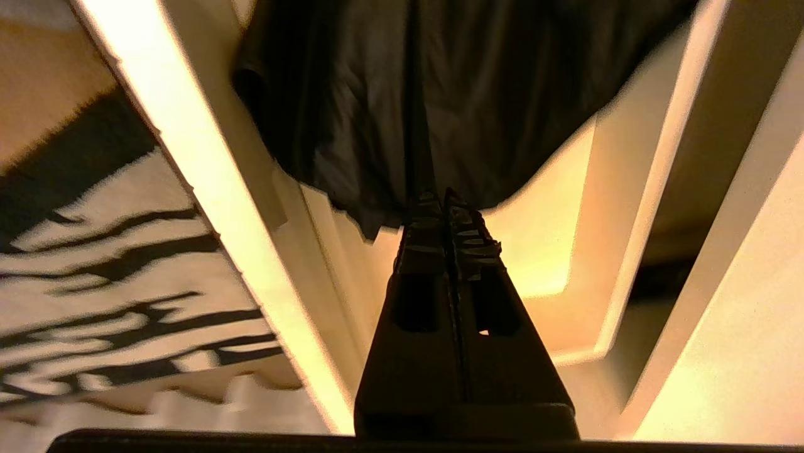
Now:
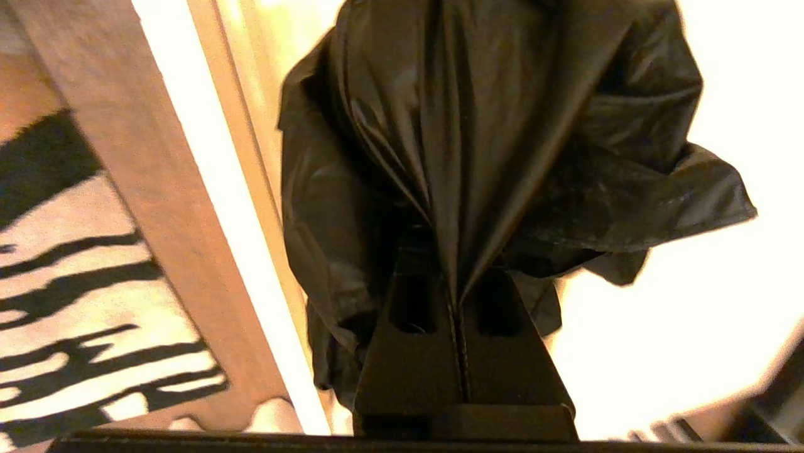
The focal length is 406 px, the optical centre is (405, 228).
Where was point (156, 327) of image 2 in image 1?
[218, 295]
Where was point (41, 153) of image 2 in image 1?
[100, 130]
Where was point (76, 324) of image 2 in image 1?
[147, 289]
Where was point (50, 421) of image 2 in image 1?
[134, 369]
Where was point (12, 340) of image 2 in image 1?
[91, 300]
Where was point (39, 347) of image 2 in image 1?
[115, 307]
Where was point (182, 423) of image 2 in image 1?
[245, 377]
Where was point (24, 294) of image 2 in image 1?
[98, 261]
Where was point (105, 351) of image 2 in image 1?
[174, 313]
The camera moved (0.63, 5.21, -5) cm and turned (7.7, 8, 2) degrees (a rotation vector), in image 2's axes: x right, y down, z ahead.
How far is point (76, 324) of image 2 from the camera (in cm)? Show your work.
In image 1: (147, 289)
Lens distortion: small
Corrected for the turn = (147, 289) rotated by (-7.7, -8, -2) degrees = (52, 368)
Shift in y = 368 - 324 = 44 px
Pixels from centre = 368 - 228 = 140 px
Depth = (focal length * move down - pixels from centre * move ahead) / shift = (406 * 5.21 - 140 * (-5)) / 44 = (2115.26 - (-700)) / 44 = 2815.26 / 44 = 64.0 cm
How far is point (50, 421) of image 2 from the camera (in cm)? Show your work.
In image 1: (134, 369)
Lens distortion: small
Corrected for the turn = (134, 369) rotated by (-7.7, -8, -2) degrees = (28, 468)
Shift in y = 468 - 421 = 47 px
Pixels from centre = 468 - 228 = 240 px
Depth = (focal length * move down - pixels from centre * move ahead) / shift = (406 * 5.21 - 240 * (-5)) / 47 = (2115.26 - (-1200)) / 47 = 3315.26 / 47 = 70.5 cm
